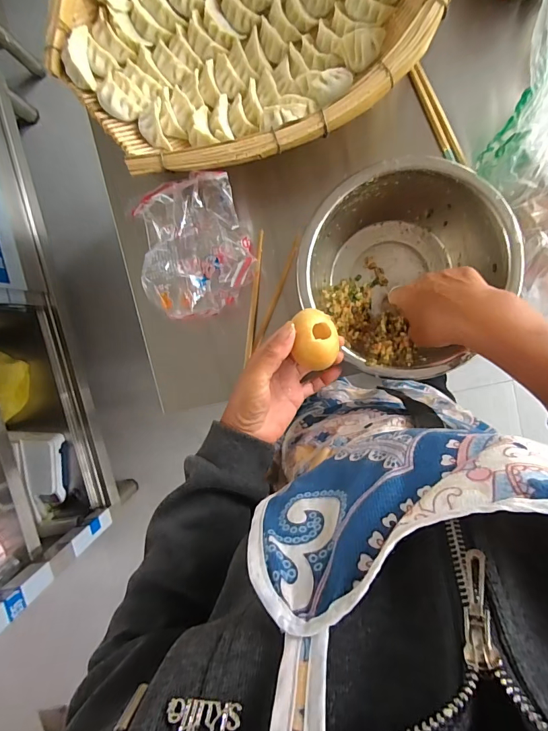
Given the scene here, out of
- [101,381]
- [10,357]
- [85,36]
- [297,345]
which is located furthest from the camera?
[101,381]

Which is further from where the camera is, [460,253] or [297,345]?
[460,253]

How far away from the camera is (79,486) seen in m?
1.251

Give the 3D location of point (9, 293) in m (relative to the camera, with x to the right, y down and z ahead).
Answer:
(-0.720, -0.195, 1.034)

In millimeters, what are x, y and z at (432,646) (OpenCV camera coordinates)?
(59, 104, 140)

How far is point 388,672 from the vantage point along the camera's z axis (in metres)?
0.144

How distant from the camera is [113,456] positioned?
133.9 cm

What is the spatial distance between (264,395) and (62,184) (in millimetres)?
1242

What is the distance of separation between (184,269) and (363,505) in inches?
15.62

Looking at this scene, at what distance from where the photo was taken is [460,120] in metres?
0.583

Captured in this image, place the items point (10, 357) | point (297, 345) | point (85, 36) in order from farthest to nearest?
point (10, 357) → point (85, 36) → point (297, 345)

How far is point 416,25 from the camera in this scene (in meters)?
0.377

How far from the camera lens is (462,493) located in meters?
0.153

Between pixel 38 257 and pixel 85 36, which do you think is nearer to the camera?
pixel 85 36

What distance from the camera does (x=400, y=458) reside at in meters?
0.205

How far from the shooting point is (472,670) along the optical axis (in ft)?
0.398

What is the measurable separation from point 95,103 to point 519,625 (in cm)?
59.2

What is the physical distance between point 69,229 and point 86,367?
45.2cm

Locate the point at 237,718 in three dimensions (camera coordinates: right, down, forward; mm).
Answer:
(-13, 127, 136)

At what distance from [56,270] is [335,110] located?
1.101 m

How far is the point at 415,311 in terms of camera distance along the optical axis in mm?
381

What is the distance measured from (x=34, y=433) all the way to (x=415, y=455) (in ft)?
4.178

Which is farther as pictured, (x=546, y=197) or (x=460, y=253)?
(x=460, y=253)
